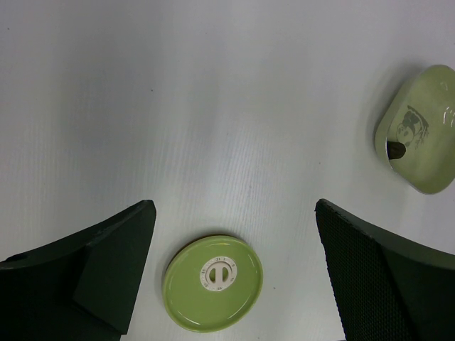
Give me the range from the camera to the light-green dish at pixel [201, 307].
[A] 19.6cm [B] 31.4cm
B
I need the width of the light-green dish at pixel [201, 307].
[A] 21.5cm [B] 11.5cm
B
